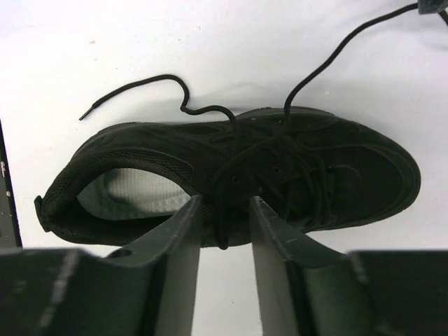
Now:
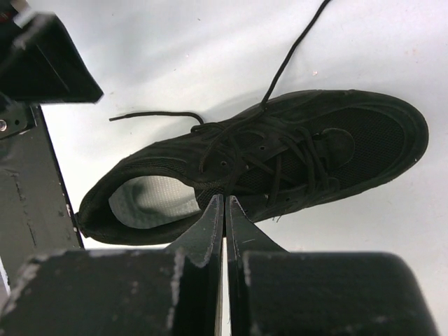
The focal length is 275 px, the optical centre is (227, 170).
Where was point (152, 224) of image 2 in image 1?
[121, 216]
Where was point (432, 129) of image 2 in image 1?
hidden
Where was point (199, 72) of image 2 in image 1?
[206, 52]
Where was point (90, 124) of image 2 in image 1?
[54, 72]
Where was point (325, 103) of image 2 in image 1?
[340, 134]
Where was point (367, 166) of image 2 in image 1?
[364, 208]
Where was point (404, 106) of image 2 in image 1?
[408, 158]
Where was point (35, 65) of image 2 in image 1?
moved
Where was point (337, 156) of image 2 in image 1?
[342, 193]
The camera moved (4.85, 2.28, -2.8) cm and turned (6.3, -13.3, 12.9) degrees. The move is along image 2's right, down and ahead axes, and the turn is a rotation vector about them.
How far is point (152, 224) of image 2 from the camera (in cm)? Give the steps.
Same point in image 1: (121, 216)
Lens distortion: small
Without the rotation = (121, 216) rotated by (-6.3, 13.3, -12.9) degrees = (203, 259)
Parallax in x = 203 - 152 = 51 px
Pixels from centre = 203 - 227 = -24 px
Depth = (focal length · move right - pixels from centre · move ahead) / parallax = (275 · 4.85 - (-24) · (-2.8)) / 51 = (1333.75 - 67.2) / 51 = 1266.55 / 51 = 24.8 cm
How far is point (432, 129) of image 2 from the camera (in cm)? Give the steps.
Same point in image 1: hidden, so can't triangulate
Estimated depth ≈ 24.4 cm
